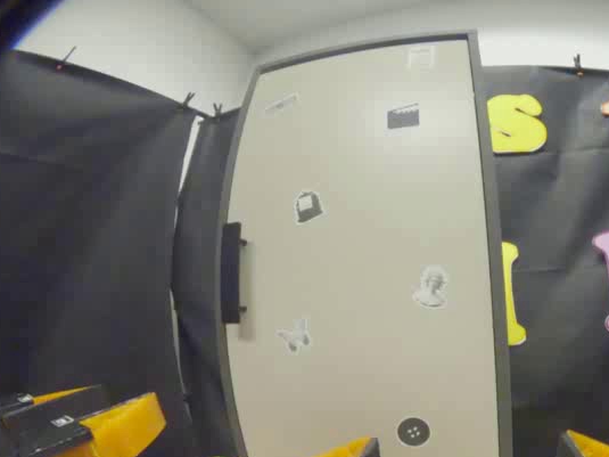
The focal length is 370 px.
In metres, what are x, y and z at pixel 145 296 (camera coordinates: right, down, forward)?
(-0.604, 0.230, 1.235)

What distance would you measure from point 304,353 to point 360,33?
1918 millimetres

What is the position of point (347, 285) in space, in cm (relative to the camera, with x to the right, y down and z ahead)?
(5.2, 7.8, 43.6)

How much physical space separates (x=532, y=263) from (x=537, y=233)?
0.109 meters

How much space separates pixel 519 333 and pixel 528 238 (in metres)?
0.326

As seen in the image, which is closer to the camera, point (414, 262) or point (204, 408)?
point (414, 262)

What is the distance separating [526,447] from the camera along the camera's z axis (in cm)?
74.4

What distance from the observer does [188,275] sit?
1.361 meters

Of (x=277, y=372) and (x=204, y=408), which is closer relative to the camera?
(x=277, y=372)

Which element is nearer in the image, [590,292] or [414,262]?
[414,262]

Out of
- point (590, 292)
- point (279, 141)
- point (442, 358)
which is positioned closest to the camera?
point (442, 358)

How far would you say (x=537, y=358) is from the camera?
0.816 metres

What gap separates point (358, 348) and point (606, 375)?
2.905ft

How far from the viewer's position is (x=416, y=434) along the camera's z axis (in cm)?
35.4

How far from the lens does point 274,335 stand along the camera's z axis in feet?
1.528

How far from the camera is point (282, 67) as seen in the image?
61.4cm

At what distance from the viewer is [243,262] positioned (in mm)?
513

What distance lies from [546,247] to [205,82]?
1.829 m

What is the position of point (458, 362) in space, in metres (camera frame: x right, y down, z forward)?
(0.166, 0.170, 0.353)

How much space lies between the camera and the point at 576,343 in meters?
0.768

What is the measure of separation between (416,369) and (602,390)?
0.848 metres

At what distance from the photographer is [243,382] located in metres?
0.474

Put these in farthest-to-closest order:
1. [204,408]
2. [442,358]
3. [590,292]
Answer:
[204,408] → [590,292] → [442,358]
